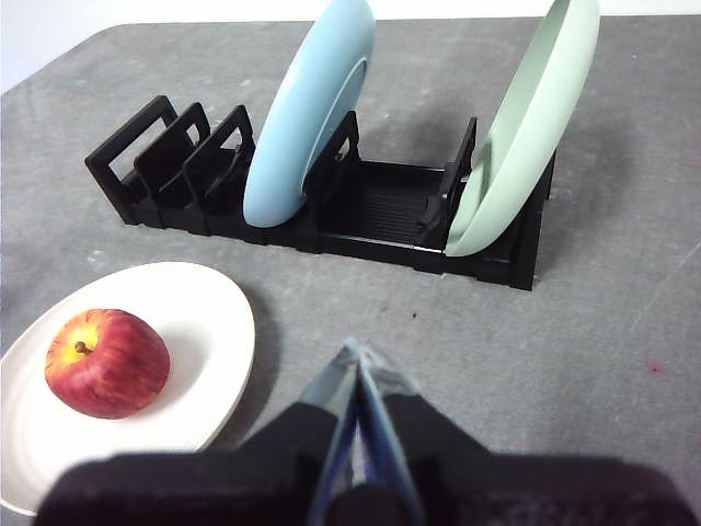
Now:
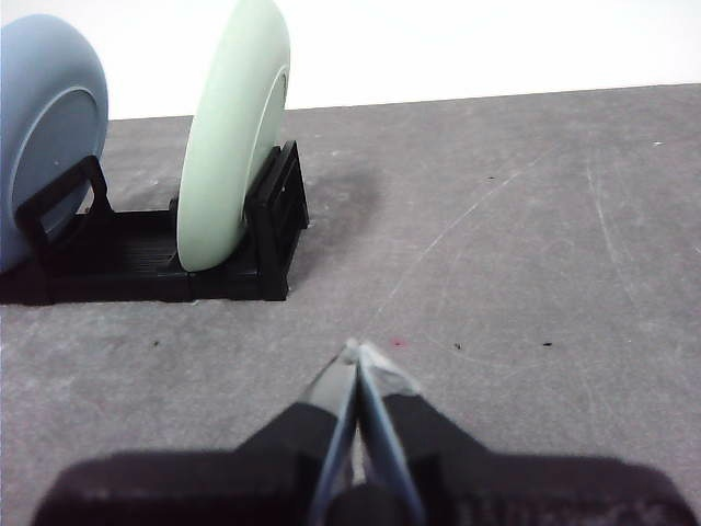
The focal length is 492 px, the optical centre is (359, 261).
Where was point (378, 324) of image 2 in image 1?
[633, 342]
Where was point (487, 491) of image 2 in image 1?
on the gripper
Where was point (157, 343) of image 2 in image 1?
[415, 315]
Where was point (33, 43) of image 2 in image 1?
[338, 32]
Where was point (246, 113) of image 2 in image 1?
[557, 140]
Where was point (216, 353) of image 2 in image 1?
[470, 338]
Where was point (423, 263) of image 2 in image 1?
[686, 271]
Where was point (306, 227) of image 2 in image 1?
[548, 198]
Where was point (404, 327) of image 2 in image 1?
[663, 351]
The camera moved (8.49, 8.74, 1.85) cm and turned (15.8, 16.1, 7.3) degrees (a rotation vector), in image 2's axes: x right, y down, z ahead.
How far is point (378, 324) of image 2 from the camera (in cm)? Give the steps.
In image 1: (633, 342)
Lens distortion: small
Without the rotation = (633, 342) rotated by (-15.8, -16.1, -7.3) degrees = (501, 447)
Shift in x = 501 - 378 = 123 px
Pixels from centre = 501 - 359 = 142 px
Depth = (focal length * move right - pixels from centre * move ahead) / shift = (492 * 8.49 - 142 * 1.85) / 123 = (4177.08 - 262.7) / 123 = 3914.38 / 123 = 31.8 cm
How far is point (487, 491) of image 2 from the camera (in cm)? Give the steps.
In image 1: it moves with the camera, so can't triangulate
Depth by eye ~ 5.3 cm
